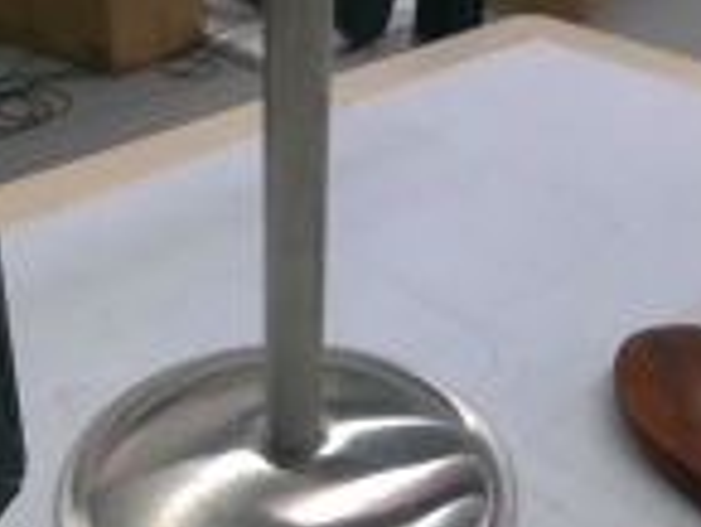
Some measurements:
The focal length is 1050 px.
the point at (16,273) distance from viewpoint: 46 cm
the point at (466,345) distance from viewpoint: 43 cm
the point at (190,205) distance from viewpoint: 52 cm
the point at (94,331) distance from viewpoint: 43 cm
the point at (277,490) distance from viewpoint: 35 cm
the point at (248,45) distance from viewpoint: 249 cm
